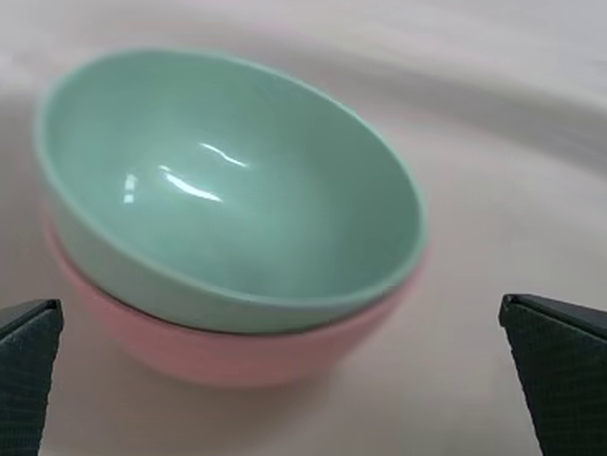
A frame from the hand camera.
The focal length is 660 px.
Operator: Check whether the point at column 591, row 428 lies at a greater depth than the pink bowl near column 242, row 341.
Robot: No
Operator: Check whether the point at column 546, row 316 lies at a greater depth than the point at column 52, row 141.
Robot: No
Operator: Check whether the point at column 568, row 240 lies at a greater depth than the point at column 42, row 374.
Robot: Yes
Operator: What's the distance from my viewpoint to the point at column 0, row 88?
Robot: 35.7 cm
Operator: How far is the point at column 546, row 316 located from the pink bowl near column 242, row 341?
Robot: 10.4 cm
Operator: What's the depth to the point at column 544, row 200?
Robot: 34.8 cm
Operator: distance the point at column 0, row 88 and the point at column 544, row 200
Robot: 30.1 cm
